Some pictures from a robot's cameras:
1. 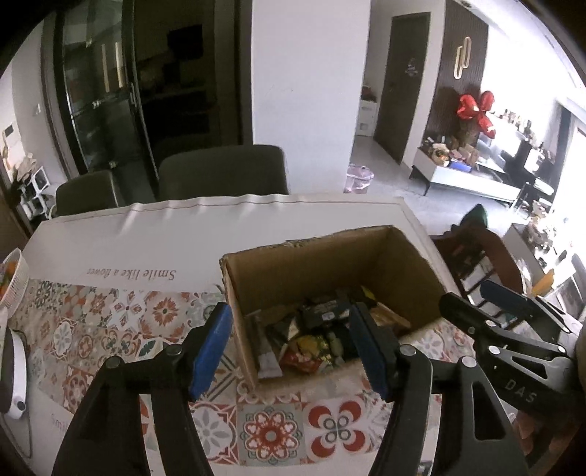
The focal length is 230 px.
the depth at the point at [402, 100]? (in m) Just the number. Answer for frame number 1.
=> 2.093
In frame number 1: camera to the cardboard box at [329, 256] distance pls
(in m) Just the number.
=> 0.287
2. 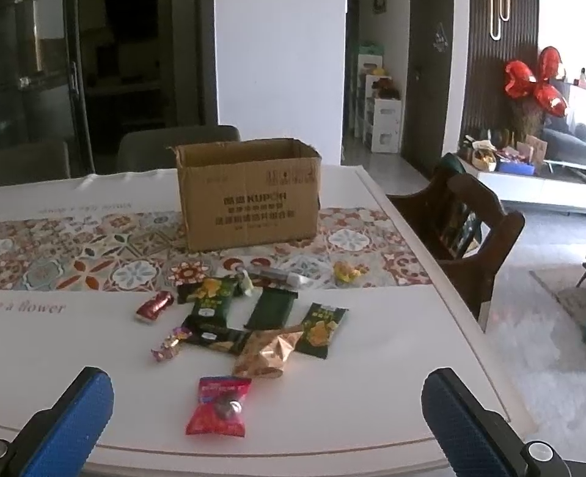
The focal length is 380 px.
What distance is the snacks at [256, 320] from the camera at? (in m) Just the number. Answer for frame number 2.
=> 0.465
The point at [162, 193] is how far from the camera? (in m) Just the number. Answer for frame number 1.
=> 0.549
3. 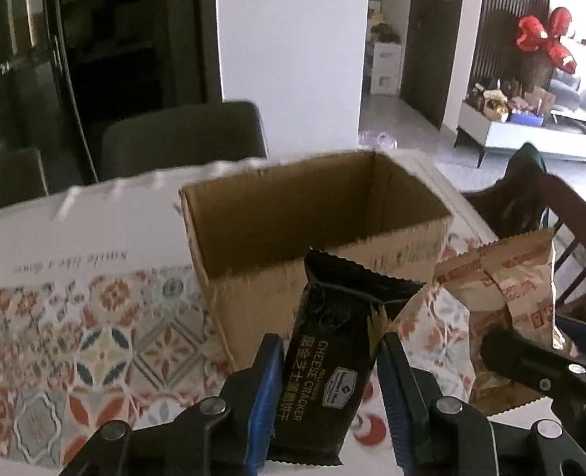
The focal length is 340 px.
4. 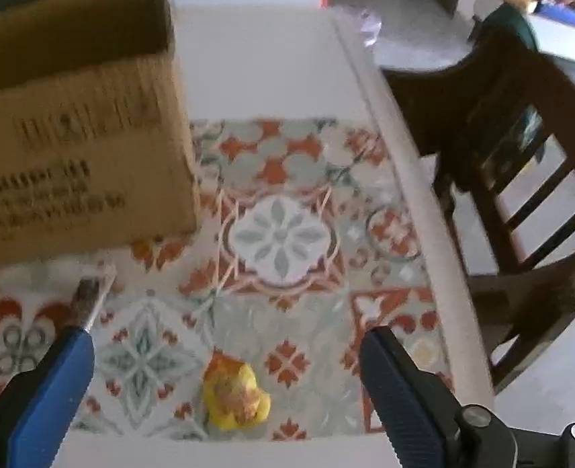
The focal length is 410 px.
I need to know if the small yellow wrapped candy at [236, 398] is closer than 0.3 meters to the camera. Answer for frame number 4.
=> yes
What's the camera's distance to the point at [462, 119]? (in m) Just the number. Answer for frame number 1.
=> 1.560
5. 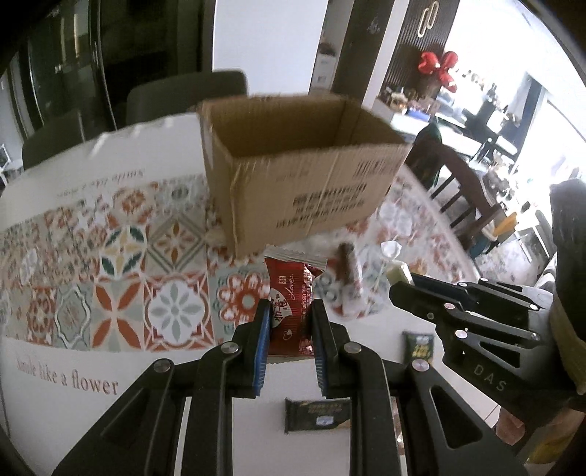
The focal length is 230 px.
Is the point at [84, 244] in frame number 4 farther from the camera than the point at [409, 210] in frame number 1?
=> no
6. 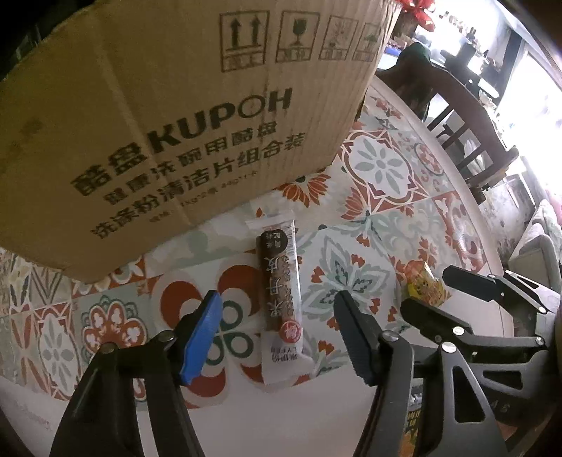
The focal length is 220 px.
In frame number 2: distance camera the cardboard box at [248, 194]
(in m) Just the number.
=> 0.593
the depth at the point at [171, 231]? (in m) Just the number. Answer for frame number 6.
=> 0.133
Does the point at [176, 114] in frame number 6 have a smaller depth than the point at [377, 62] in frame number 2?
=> yes
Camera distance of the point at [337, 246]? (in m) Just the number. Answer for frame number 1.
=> 0.278
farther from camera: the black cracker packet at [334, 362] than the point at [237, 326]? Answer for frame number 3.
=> no
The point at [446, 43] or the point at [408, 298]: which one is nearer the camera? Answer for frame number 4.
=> point at [408, 298]
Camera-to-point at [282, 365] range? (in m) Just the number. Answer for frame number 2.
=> 0.376
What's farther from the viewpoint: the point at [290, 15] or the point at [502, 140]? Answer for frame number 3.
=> point at [502, 140]
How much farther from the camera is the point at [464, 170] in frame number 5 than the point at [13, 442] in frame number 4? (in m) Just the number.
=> 0.404
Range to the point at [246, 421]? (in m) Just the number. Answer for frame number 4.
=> 0.212
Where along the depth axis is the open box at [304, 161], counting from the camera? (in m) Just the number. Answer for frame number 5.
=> 0.182
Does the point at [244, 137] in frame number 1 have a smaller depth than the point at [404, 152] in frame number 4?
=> no
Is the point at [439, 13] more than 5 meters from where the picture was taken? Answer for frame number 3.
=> no
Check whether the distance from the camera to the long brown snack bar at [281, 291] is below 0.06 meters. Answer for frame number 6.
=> no
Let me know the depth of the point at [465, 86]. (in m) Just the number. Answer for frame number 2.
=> 2.409
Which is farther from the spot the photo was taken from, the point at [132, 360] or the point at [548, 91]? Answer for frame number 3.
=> point at [548, 91]
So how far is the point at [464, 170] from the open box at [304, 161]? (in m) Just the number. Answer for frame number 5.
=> 0.567
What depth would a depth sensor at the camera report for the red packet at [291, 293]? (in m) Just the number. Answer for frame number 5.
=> 0.108
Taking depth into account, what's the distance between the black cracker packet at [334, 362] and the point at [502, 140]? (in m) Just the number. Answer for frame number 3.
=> 2.442
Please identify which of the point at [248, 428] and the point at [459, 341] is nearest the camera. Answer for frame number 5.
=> point at [459, 341]
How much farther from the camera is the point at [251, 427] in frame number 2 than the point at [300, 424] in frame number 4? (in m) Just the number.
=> 0.108
